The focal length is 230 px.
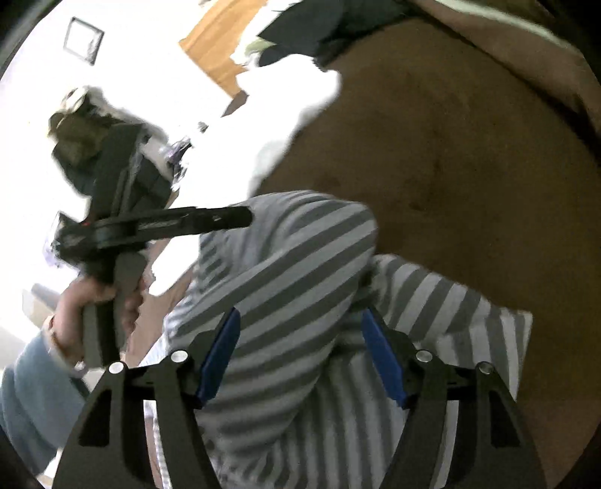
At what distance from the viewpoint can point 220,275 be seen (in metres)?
0.246

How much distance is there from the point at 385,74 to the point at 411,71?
0.157ft

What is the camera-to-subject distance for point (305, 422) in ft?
0.404

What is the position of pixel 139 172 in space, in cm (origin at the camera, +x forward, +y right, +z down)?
(123.9, -108.9, -52.6)

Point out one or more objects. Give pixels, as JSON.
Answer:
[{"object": "wooden headboard", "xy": [218, 41]}, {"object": "dark garment", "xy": [311, 26]}]

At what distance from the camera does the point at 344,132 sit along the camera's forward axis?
0.276 metres

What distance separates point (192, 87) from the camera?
1.011 meters

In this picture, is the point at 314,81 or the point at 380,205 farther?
the point at 314,81

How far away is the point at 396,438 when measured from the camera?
0.086 metres

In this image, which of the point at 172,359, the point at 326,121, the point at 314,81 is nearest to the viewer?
the point at 172,359

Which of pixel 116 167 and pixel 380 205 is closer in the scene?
pixel 116 167

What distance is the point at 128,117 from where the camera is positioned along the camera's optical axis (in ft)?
3.946

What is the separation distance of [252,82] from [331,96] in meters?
0.486

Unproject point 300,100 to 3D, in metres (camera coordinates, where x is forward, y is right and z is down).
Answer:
(0.363, 0.001, -0.272)

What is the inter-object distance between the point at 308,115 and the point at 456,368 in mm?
380

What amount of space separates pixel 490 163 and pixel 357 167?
14.3cm

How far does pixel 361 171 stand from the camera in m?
0.233

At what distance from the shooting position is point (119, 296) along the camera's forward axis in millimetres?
144
